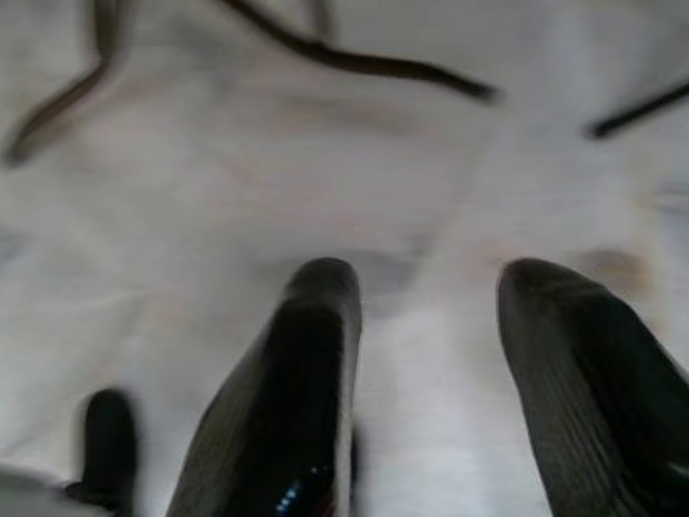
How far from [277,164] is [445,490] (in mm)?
450

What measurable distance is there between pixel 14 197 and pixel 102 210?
5.19 inches

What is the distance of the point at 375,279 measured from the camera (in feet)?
2.221

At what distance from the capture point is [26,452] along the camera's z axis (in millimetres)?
636

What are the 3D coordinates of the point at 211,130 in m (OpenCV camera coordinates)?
(-0.183, -0.177, 0.763)

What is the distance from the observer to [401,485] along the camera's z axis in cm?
60.7

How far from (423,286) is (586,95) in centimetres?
35.9

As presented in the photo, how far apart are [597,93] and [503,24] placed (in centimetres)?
16.4

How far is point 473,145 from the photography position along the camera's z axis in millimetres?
742

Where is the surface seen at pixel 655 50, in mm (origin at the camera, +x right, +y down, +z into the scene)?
(433, -290, 752)

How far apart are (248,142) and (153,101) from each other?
0.153m

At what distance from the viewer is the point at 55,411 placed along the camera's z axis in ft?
2.119

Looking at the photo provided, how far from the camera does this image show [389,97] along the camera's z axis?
0.766 metres

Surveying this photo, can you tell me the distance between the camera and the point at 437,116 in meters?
0.756

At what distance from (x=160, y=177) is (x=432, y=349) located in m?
0.426

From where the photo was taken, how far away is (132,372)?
0.654m

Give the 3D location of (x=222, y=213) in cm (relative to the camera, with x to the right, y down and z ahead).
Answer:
(-16.0, -6.0, 73.5)

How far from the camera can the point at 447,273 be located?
2.201 feet
